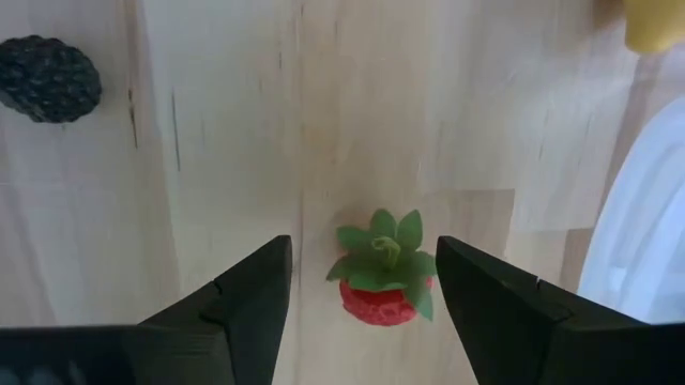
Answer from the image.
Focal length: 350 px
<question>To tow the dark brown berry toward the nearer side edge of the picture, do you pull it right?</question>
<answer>no</answer>
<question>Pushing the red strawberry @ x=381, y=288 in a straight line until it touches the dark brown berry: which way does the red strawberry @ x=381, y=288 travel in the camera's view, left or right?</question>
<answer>left</answer>
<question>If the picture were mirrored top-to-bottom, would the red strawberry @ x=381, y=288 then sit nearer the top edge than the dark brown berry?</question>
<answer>yes</answer>
